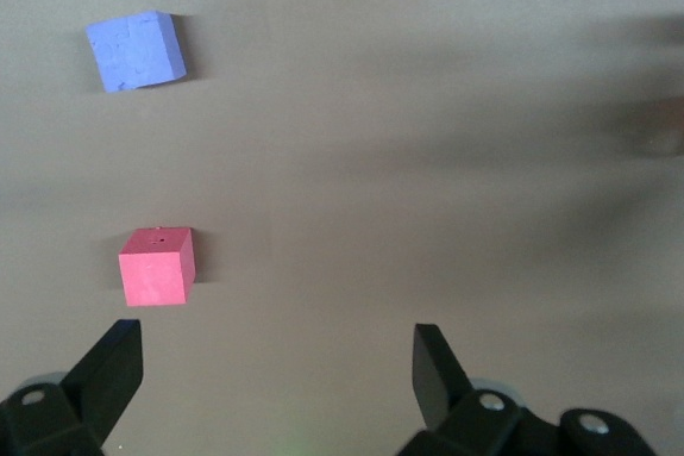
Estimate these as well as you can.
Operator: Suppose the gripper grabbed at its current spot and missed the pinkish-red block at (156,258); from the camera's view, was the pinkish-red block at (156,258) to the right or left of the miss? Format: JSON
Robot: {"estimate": "left"}
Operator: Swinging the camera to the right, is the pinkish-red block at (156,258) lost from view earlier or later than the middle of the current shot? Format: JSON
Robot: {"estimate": "earlier"}
